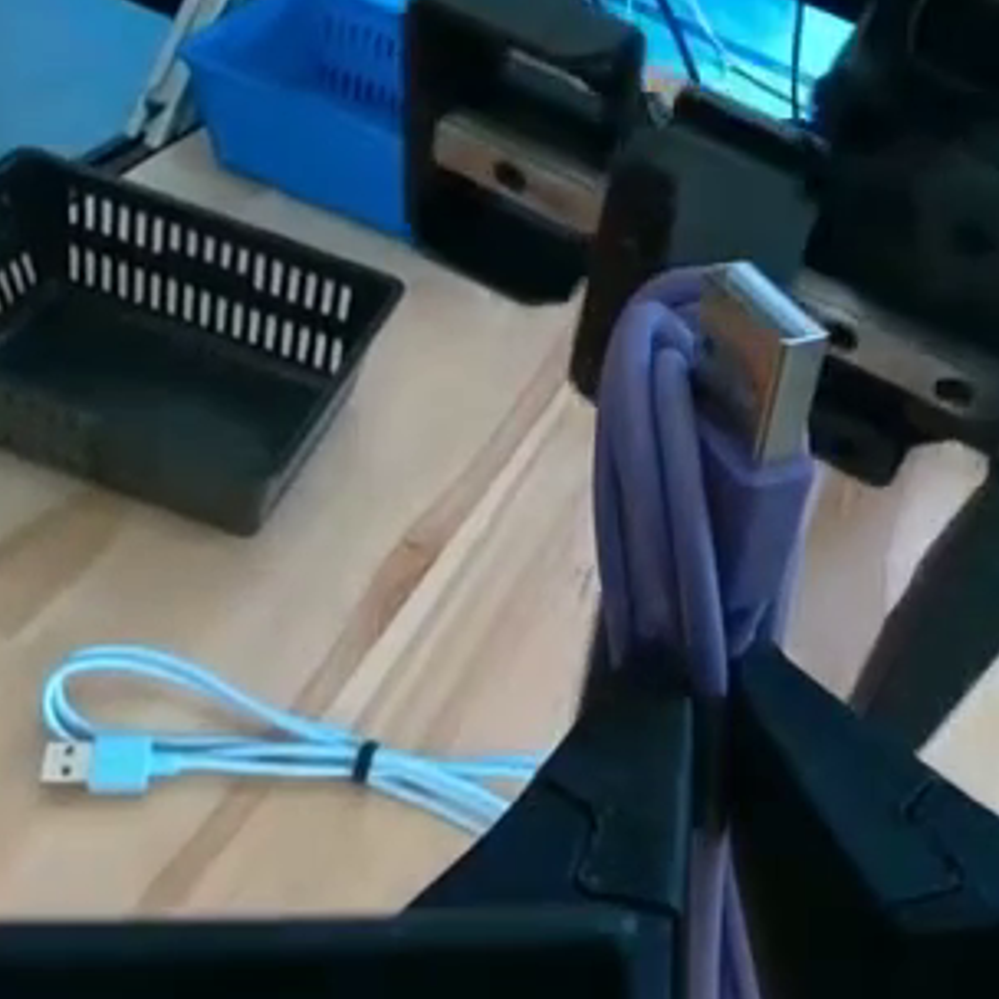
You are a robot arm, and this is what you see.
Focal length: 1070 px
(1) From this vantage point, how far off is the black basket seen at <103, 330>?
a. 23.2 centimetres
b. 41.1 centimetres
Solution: b
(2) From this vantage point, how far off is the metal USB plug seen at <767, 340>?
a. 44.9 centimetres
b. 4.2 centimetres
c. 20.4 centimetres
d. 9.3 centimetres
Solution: d
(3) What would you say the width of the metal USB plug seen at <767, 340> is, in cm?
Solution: 1.1 centimetres
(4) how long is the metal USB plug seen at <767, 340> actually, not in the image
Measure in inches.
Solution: 0.7 inches
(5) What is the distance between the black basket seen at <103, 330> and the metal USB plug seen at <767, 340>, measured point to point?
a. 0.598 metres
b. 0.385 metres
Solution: b
